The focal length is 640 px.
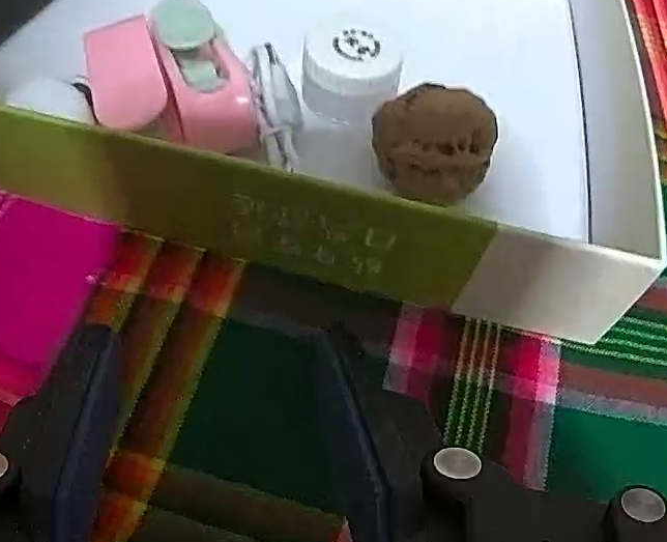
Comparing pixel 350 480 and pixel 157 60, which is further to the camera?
pixel 157 60

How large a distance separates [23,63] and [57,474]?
146 millimetres

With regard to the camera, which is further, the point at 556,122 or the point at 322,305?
the point at 556,122

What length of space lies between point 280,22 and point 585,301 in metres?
0.128

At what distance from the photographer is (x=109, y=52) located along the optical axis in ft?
0.477

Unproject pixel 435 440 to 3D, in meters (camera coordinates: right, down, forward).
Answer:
(0.016, 0.025, 0.093)

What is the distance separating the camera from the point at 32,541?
0.224 ft

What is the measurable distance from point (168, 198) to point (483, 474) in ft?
0.280

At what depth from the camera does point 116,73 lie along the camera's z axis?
0.141 meters

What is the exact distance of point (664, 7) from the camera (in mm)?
233

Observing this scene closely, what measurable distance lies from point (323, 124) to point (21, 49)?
4.01 inches

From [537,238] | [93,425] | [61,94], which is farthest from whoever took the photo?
[61,94]

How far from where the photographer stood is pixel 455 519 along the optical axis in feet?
0.259

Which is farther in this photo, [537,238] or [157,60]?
[157,60]

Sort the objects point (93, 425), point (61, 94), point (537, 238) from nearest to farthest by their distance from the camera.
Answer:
point (93, 425) → point (537, 238) → point (61, 94)

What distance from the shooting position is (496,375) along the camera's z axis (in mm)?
139

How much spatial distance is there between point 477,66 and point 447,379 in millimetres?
104

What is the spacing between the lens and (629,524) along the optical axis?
0.243 feet

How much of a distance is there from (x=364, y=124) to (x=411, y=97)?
0.94 inches

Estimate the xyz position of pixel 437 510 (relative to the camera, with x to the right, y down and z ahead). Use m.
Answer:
(0.015, 0.032, 0.081)

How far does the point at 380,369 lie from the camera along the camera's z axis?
0.137 meters

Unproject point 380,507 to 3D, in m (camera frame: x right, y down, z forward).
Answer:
(0.007, 0.031, 0.081)

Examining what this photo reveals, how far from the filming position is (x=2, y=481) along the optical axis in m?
0.071
